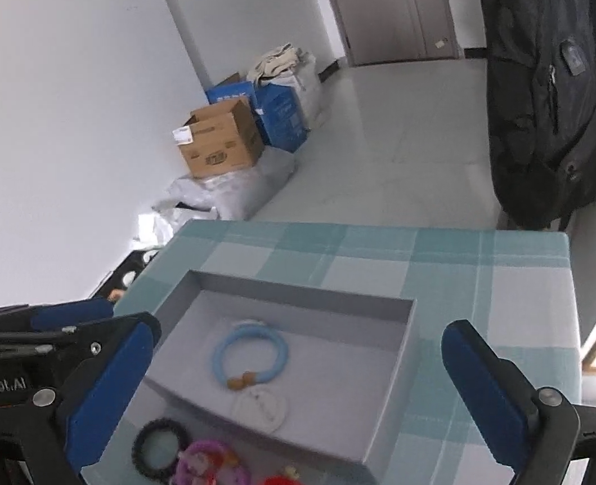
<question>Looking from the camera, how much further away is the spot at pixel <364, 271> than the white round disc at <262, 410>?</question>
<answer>8.0 cm</answer>
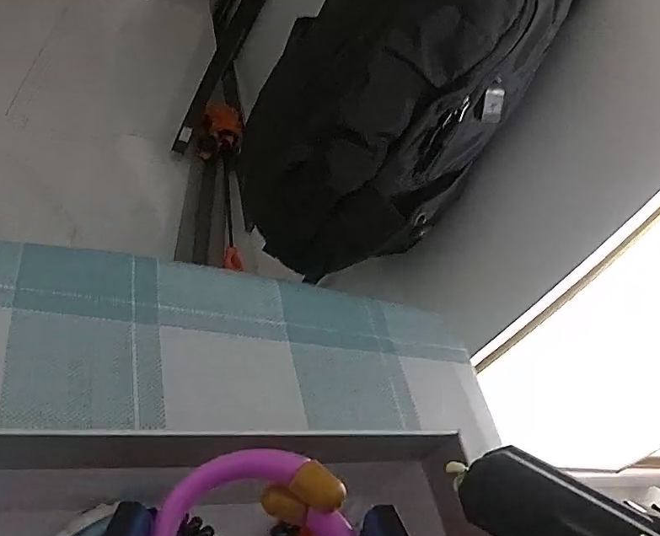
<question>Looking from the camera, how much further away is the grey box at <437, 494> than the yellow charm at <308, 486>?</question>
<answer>9.1 cm</answer>
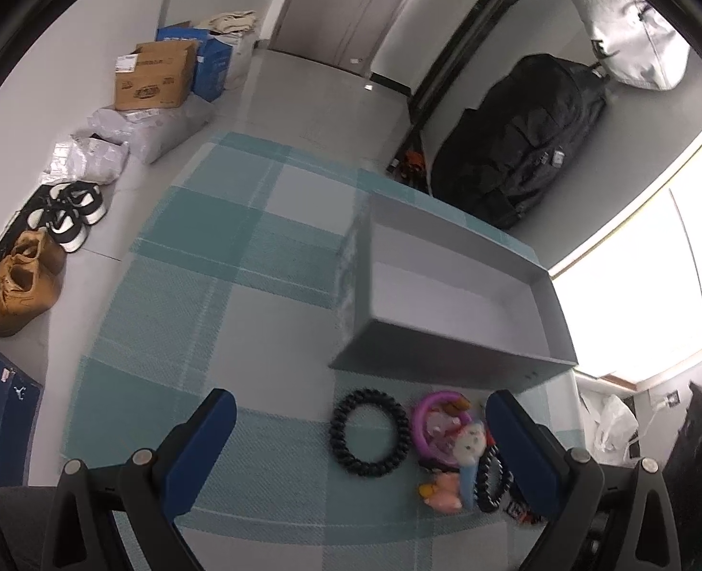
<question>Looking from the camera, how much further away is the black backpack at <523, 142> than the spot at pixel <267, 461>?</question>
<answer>27.5 cm</answer>
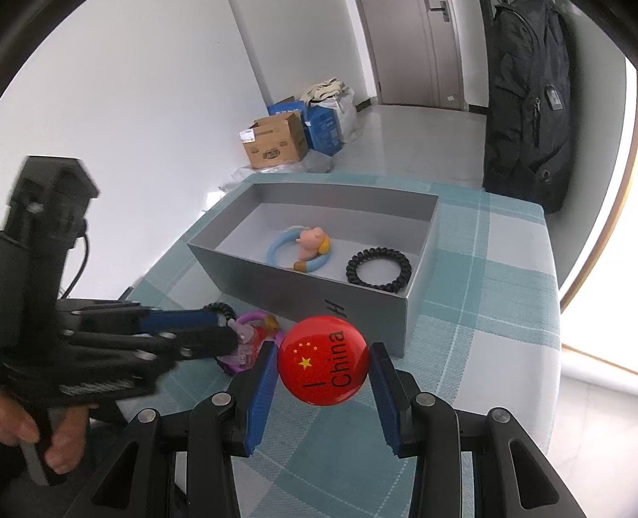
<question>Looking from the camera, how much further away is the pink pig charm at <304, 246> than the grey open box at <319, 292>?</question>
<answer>8.3 cm</answer>
